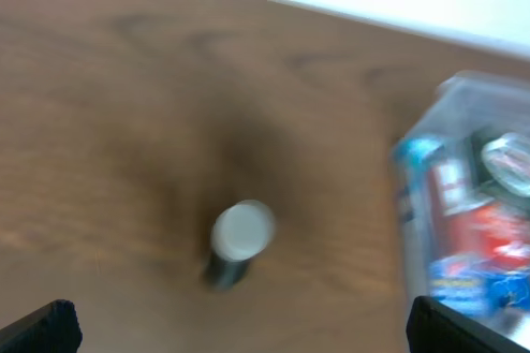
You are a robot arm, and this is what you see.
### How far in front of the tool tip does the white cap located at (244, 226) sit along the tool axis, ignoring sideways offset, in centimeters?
10.2

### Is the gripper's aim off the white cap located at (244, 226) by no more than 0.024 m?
no

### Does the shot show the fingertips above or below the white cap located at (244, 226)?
below

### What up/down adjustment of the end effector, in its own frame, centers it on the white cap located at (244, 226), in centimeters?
down by 3.4

